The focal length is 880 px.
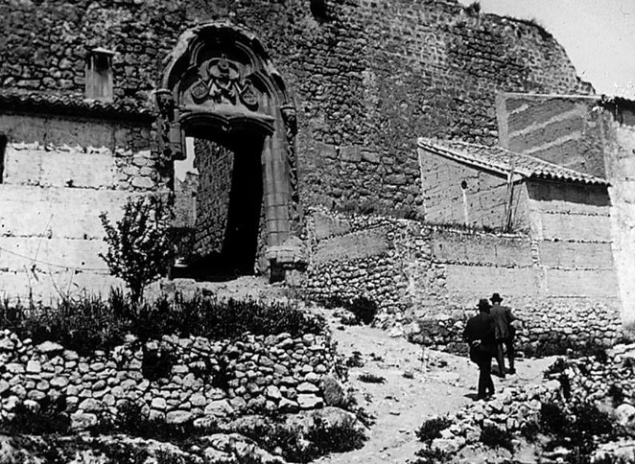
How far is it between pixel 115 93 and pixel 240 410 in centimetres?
946

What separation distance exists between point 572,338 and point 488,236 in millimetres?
3229

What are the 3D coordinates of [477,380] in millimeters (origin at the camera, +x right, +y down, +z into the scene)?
(2845, 2640, 15724)

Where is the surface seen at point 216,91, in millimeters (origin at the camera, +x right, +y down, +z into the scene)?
(-2331, -3240, 20418)

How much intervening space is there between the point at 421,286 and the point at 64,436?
8.69m

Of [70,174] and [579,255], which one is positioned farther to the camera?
[579,255]

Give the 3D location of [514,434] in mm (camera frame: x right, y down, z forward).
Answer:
(2805, 2886, 12555)

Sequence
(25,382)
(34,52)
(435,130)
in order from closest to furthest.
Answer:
1. (25,382)
2. (34,52)
3. (435,130)

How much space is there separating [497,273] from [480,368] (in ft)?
17.0

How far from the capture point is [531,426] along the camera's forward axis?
12.9 metres

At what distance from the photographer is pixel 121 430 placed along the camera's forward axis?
11.7 m

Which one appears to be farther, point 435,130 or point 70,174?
point 435,130

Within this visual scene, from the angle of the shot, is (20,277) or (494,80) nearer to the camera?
(20,277)

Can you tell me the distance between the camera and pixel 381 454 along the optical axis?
1159 centimetres

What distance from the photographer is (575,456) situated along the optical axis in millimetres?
11705

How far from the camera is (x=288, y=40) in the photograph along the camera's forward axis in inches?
861

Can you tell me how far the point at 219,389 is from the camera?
1285cm

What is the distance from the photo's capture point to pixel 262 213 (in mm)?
21049

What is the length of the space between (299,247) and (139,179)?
441 cm

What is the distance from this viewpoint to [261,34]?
21519mm

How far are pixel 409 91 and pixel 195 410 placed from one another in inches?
520

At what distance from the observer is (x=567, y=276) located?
66.6ft

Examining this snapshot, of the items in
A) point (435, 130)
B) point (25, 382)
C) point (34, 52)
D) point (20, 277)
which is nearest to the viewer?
point (25, 382)
